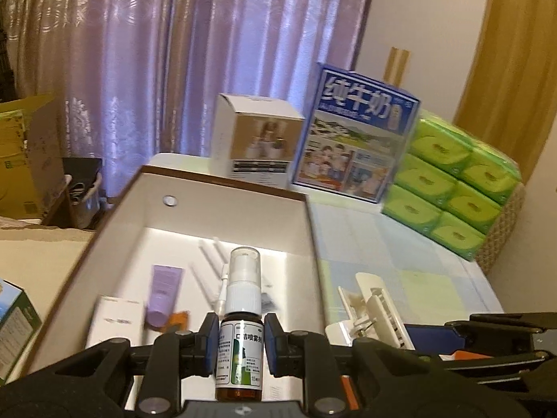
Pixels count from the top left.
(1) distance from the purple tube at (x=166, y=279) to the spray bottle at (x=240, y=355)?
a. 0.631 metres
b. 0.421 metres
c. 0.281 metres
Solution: c.
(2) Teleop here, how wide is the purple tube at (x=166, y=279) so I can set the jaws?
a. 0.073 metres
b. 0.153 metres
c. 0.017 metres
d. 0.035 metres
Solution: d.
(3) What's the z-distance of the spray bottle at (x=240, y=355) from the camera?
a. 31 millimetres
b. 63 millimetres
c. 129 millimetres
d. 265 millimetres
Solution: c.
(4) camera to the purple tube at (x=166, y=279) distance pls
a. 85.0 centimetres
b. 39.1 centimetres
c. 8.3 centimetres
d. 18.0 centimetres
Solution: b.
